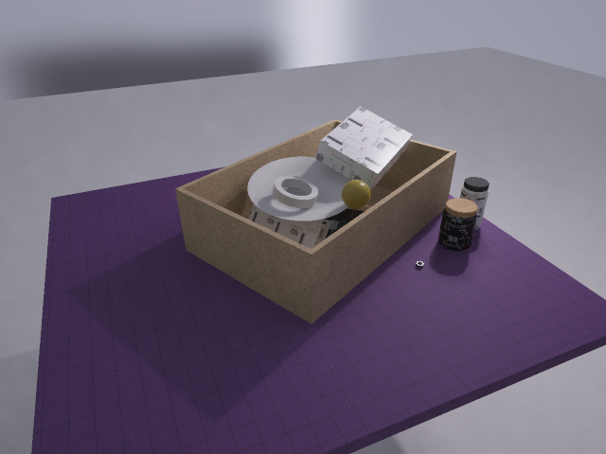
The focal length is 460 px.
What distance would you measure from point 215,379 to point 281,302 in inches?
8.49

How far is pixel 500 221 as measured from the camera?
2.559 m

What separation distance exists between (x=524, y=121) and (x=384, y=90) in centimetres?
142.3

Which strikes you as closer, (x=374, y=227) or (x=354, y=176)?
(x=374, y=227)

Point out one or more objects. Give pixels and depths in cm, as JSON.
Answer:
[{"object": "box", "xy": [364, 147], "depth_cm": 115.5}, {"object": "ball", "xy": [356, 194], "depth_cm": 102.0}]

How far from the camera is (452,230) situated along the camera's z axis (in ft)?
3.572

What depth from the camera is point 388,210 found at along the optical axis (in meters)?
1.008

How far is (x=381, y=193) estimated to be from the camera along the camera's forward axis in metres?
1.367

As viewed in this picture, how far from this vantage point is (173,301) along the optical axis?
0.974 metres

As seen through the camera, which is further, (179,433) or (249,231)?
(249,231)

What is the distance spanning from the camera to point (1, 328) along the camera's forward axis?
6.201 ft

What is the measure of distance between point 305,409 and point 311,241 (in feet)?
1.332

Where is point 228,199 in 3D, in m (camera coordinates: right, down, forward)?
(-0.189, -0.071, 1.169)

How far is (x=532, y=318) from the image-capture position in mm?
922

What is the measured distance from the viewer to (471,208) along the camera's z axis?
107.4cm

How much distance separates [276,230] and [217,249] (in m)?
0.159

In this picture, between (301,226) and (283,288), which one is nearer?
(283,288)

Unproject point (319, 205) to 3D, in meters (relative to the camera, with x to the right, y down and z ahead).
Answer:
(0.039, -0.051, 1.095)
